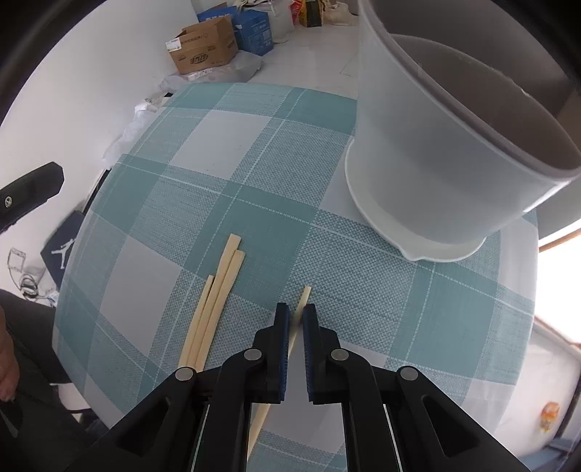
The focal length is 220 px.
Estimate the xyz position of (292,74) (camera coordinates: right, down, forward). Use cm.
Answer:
(-2.0, -81.2, 78.5)

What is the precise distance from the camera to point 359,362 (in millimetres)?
71

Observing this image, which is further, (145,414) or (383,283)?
(383,283)

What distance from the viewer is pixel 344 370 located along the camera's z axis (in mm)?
69

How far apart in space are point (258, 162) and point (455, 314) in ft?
0.548

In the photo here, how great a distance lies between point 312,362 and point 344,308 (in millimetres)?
48

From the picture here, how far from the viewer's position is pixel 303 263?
0.127 m

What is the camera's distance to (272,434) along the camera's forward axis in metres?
0.100

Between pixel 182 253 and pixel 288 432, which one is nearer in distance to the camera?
pixel 288 432

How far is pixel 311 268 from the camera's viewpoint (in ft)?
0.412

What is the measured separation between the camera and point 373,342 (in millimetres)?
112

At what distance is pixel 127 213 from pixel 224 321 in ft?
0.405

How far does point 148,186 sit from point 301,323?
6.23 inches

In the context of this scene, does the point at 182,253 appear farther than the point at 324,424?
Yes

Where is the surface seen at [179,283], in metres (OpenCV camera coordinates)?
(-0.074, 0.020, 0.127)

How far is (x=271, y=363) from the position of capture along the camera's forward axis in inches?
2.96

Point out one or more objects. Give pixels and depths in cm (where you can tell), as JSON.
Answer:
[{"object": "single chopstick", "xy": [304, 295], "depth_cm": 12.1}, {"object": "teal checked tablecloth", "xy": [254, 189], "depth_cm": 14.1}, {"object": "white utensil holder", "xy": [436, 153]}]

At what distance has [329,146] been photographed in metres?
0.147
